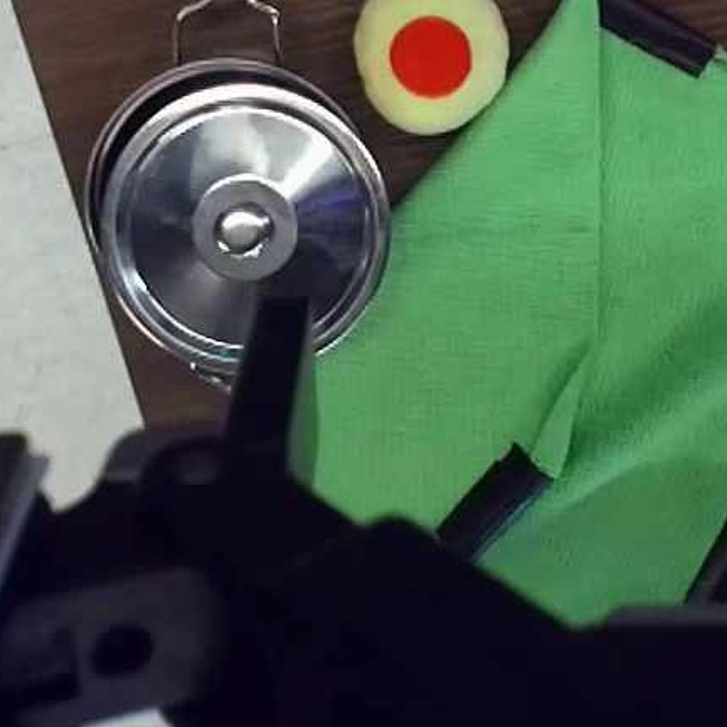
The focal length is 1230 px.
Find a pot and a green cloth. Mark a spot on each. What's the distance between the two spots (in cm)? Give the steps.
Pot: at (233, 191), depth ~ 42.7 cm
Green cloth: at (569, 334), depth ~ 46.4 cm
Difference in the image plane ~ 13.1 cm
Depth difference = 46.4 - 42.7 = 3.7 cm
Straight-line distance = sqrt(difference in the image plane**2 + depth difference**2) = sqrt(13.1**2 + 3.7**2) = 13.6 cm
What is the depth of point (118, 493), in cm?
11.5
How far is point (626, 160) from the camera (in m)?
0.453
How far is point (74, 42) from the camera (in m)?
0.448
